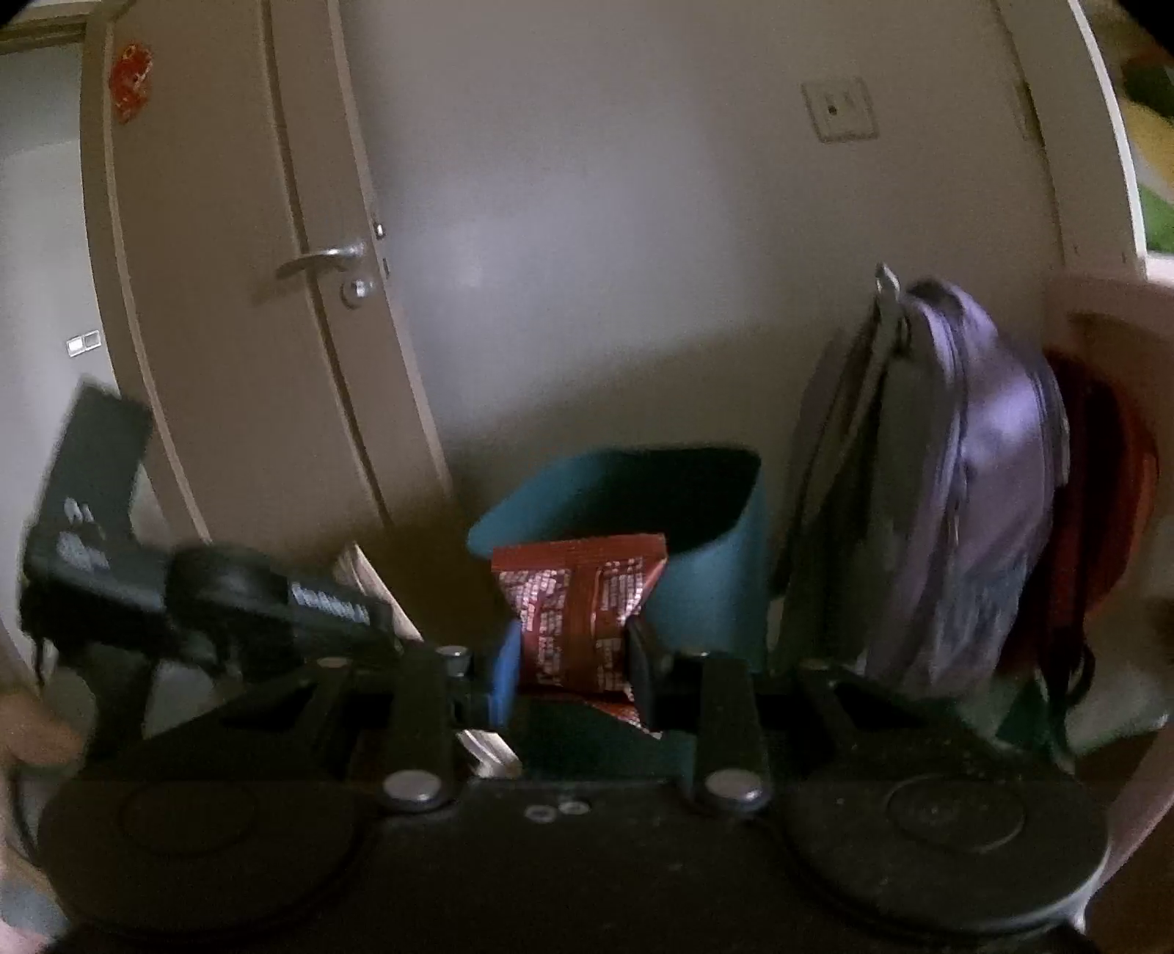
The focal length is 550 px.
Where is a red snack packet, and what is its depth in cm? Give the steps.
Position in the image: (580, 610)
Edge pixels: (577, 538), (593, 695)
Span in the image = √((593 − 577)² + (695 − 538)²) = 158 px
Real span ≈ 3.9 cm
Distance from the camera = focal length × real span / span in the image = 550 × 3.9 / 158 = 13.6 cm
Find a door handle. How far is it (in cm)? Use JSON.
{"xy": [323, 261], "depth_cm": 70.4}
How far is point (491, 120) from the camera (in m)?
0.65
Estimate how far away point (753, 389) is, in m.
0.70
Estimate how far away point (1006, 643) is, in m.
0.42
